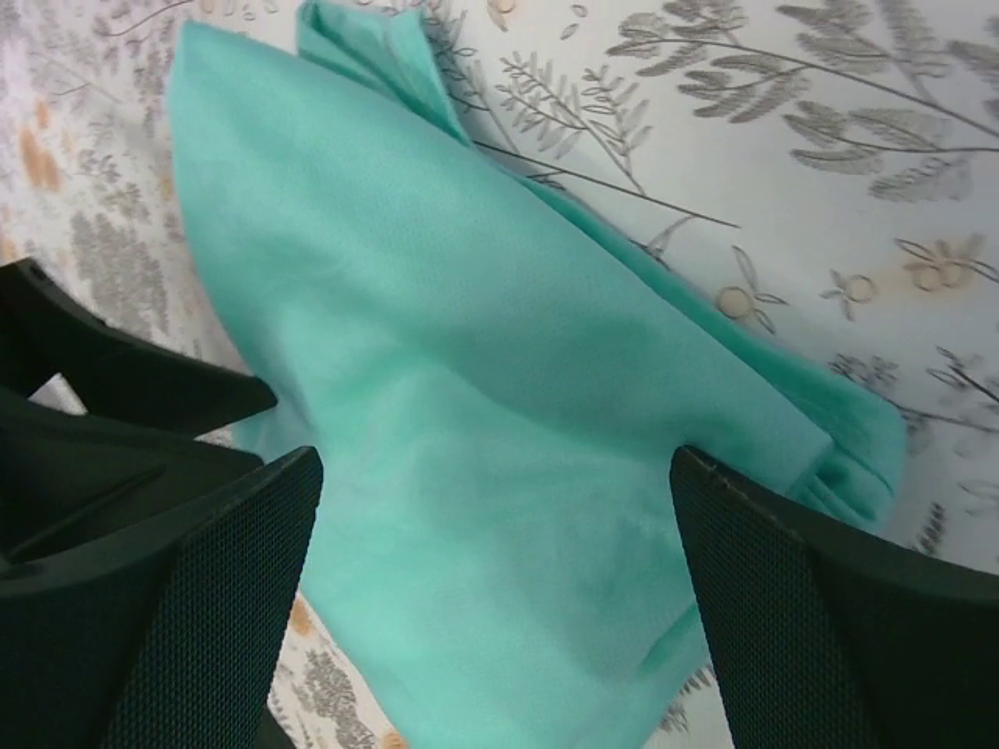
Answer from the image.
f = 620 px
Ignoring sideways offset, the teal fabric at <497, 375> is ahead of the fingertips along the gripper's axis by 3.1 centimeters.
